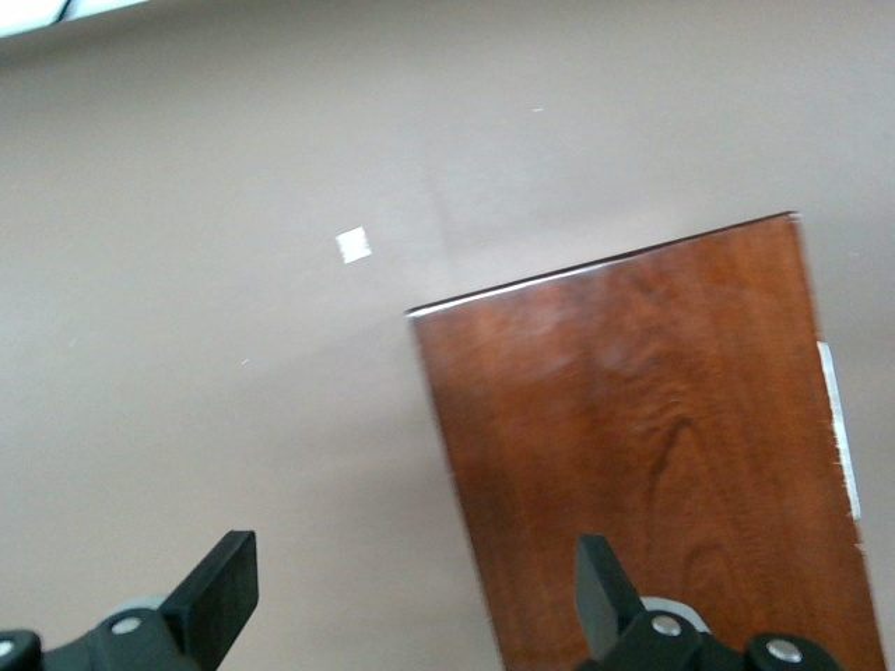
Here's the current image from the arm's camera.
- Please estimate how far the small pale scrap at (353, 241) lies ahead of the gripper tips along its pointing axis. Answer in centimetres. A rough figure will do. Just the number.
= 40
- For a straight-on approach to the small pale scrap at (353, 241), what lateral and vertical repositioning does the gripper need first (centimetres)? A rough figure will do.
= 9 left / 13 up
